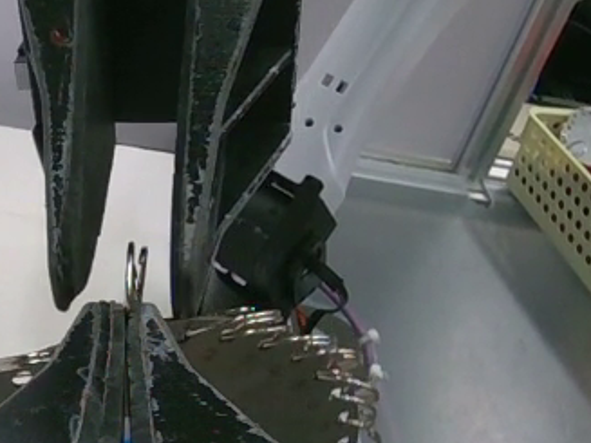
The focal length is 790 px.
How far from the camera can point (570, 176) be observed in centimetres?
76.2

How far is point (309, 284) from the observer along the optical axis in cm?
52.1

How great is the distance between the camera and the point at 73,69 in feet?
0.504

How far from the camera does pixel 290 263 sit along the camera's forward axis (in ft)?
1.625

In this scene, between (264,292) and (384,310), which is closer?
(264,292)

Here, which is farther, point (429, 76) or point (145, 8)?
point (429, 76)

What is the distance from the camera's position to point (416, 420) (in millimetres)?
572

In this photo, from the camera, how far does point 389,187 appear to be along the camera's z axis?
0.814 metres

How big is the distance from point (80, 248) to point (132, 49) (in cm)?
5.4

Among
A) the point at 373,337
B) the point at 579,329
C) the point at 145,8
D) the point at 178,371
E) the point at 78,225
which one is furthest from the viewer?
the point at 579,329

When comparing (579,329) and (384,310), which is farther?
(579,329)

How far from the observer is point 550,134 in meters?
0.785

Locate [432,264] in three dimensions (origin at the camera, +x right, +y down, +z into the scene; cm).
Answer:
(11.6, 3.8, 72.7)

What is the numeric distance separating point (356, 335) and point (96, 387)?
0.532 m

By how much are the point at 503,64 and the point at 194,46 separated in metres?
0.676

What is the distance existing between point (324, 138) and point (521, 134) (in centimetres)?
43.5

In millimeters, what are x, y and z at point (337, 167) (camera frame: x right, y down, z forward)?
(24, -34, 506)

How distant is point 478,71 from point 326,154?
344 millimetres

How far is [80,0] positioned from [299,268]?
0.353m

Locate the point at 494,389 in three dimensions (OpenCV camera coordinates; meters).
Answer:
(0.143, 0.124, 0.619)

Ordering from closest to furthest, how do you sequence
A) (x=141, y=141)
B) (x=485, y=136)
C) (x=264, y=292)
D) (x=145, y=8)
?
1. (x=145, y=8)
2. (x=264, y=292)
3. (x=141, y=141)
4. (x=485, y=136)

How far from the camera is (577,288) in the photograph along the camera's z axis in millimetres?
752

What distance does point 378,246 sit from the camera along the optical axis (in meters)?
0.729
